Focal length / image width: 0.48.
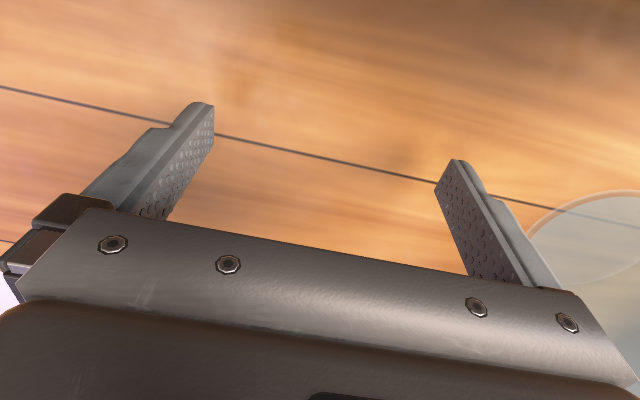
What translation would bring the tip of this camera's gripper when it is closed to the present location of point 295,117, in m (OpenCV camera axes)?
(-0.019, -0.021, 0.018)

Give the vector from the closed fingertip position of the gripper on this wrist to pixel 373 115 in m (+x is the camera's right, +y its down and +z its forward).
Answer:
(0.022, -0.021, 0.015)

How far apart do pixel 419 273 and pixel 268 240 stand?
1.31 inches

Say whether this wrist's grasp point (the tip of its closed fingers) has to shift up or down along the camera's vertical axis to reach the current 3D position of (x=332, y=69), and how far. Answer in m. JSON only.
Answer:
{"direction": "up", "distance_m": 0.040}

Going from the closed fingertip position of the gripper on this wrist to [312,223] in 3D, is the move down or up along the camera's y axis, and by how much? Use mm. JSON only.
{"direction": "down", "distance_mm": 39}

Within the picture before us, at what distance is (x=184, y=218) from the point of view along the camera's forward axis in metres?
0.217

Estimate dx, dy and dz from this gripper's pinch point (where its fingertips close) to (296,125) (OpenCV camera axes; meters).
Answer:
(-0.019, -0.017, 0.021)

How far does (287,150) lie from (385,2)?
0.086m

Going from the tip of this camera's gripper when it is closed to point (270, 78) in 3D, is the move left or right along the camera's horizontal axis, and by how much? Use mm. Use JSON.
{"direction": "left", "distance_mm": 30}

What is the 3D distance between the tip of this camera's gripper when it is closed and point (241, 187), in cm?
7.5

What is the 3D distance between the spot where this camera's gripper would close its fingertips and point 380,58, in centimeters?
4.9

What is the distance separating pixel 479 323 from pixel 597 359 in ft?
0.077

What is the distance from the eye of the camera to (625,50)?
5.61 inches

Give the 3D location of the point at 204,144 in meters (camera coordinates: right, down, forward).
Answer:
(-0.049, -0.024, 0.135)

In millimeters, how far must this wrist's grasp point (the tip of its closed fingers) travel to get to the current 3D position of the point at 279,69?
48

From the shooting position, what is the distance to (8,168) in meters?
0.197

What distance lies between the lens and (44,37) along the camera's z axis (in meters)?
0.150

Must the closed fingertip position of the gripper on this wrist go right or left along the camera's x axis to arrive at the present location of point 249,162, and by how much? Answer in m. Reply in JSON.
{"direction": "left", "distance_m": 0.048}

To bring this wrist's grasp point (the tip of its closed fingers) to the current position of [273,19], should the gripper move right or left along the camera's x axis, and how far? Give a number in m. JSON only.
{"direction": "left", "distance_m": 0.027}

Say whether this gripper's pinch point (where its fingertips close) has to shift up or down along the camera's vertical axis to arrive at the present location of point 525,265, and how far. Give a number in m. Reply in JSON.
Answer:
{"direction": "down", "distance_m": 0.044}
